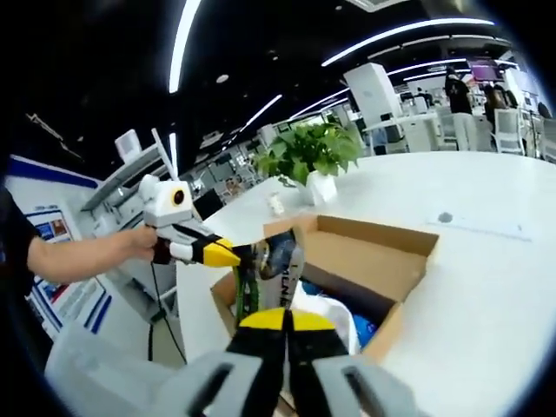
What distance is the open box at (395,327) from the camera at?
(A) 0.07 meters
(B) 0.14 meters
(B)
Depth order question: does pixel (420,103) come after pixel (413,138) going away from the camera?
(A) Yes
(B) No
(A)
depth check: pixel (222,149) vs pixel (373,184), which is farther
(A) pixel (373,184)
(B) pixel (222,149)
(B)
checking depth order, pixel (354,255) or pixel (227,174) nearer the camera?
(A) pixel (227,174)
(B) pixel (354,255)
(B)
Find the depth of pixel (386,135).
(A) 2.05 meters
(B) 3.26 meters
(B)
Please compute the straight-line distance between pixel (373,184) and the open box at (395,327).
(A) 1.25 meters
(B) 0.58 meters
(B)
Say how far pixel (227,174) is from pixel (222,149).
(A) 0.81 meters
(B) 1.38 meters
(A)
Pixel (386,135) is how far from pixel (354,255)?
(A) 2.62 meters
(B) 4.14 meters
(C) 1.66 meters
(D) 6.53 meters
(B)
